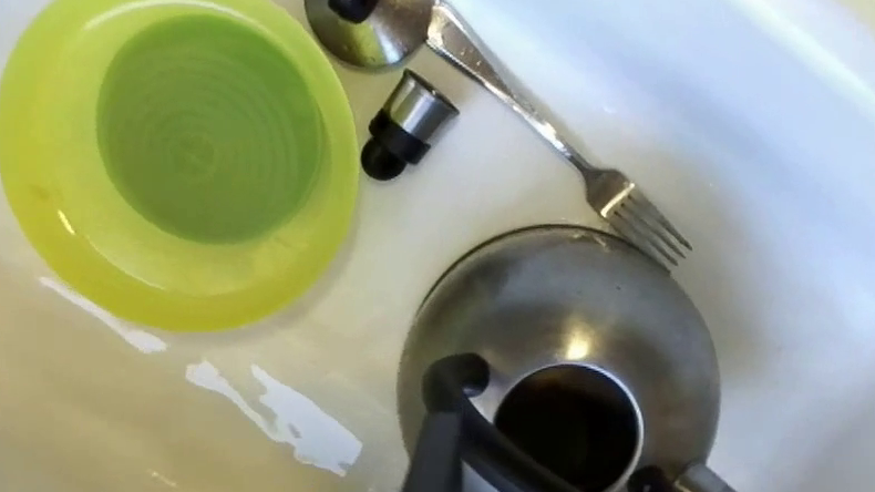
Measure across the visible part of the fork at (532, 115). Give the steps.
Actual size ≈ 20.5 cm
Opposite edges: (432, 15), (678, 261)
Size in the image = √((678 - 432)² + (261 - 15)²) = 348 px
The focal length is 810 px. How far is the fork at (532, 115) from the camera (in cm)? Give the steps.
Distance from the camera = focal length · actual size / size in the image = 810 · 20.5 / 348 = 47.7 cm
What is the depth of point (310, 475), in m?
0.539
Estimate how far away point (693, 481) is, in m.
0.417
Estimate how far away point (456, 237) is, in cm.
50.4
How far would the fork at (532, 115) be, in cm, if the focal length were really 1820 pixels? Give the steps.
Distance from the camera = focal length · actual size / size in the image = 1820 · 20.5 / 348 = 107.2 cm
